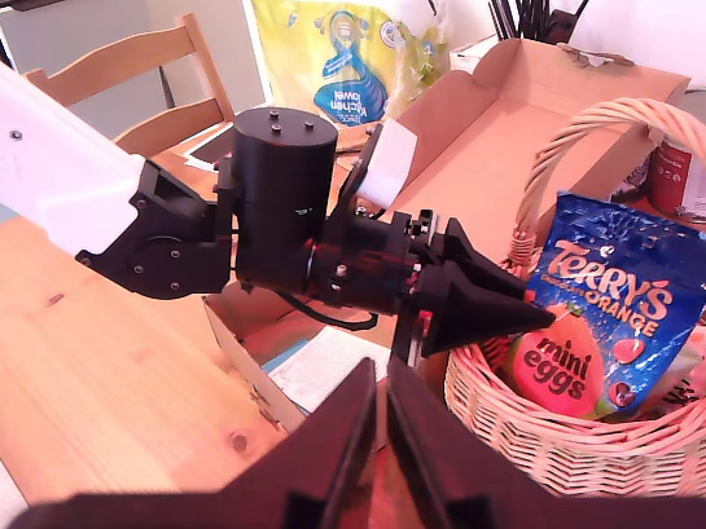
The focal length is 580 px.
What is the depth value of the spot at pixel (446, 57), in cm? A rough figure will do.
Answer:
86 centimetres
Compute the norm of the vector from the spot at pixel (446, 57) to the spot at pixel (474, 311). [cm] A rough figure will do.
Answer:
61 centimetres
So how far away from us is the spot at pixel (43, 45) in this picture, in cm? A rough figure will do.
Answer:
192 centimetres
What's the z-distance of the spot at pixel (222, 117) from the camera, in cm? A rough figure will do.
Answer:
113 centimetres
The spot at pixel (108, 440) vs the spot at pixel (474, 311): is the first one nearer the camera?
Answer:
Nope
